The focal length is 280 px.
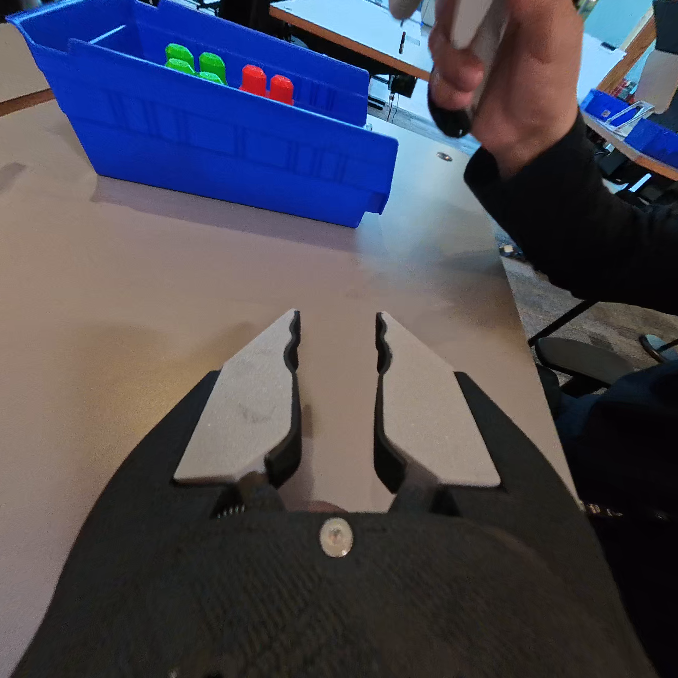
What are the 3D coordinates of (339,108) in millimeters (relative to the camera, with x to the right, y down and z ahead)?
(0, -317, 392)

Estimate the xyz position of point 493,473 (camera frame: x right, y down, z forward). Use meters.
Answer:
(0.035, 0.030, 0.064)

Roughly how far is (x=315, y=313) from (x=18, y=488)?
0.197m

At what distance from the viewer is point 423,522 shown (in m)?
0.052

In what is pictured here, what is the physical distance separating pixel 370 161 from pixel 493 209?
0.459 feet

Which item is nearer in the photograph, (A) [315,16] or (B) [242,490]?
(B) [242,490]

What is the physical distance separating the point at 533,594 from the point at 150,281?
26.4 centimetres

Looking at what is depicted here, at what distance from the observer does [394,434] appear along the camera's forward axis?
0.239 ft

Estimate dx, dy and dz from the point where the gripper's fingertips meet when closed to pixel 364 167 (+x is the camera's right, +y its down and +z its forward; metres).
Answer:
(0.025, -0.151, 0.121)

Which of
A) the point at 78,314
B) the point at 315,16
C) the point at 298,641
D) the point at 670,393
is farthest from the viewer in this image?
the point at 315,16

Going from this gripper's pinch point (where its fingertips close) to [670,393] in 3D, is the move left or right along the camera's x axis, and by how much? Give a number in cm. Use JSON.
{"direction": "right", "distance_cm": 35.8}

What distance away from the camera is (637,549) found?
11.39 inches

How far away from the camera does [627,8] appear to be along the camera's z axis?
3.588 metres

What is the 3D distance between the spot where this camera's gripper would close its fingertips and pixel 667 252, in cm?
38.5

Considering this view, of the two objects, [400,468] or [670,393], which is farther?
[670,393]

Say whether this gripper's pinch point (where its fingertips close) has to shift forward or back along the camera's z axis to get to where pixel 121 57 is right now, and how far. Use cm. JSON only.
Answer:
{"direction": "forward", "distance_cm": 4.7}

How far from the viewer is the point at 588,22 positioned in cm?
409.1

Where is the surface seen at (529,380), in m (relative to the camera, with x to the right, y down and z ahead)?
(0.181, 0.040, 0.270)

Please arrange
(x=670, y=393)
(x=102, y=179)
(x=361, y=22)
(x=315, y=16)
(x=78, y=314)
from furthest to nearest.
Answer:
(x=361, y=22)
(x=315, y=16)
(x=670, y=393)
(x=102, y=179)
(x=78, y=314)

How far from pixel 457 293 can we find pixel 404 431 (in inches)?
11.12

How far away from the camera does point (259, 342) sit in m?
0.107

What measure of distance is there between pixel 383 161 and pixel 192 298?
0.694 feet

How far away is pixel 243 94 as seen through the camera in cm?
21.9

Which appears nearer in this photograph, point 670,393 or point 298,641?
point 298,641

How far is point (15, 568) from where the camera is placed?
12.1 cm

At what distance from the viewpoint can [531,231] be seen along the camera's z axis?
299 millimetres

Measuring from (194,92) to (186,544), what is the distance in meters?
0.294
